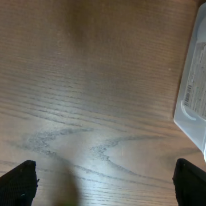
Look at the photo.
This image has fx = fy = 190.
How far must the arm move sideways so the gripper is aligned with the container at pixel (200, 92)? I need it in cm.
Right by 11.1 centimeters
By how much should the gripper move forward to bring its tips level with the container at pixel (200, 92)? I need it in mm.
120 millimeters
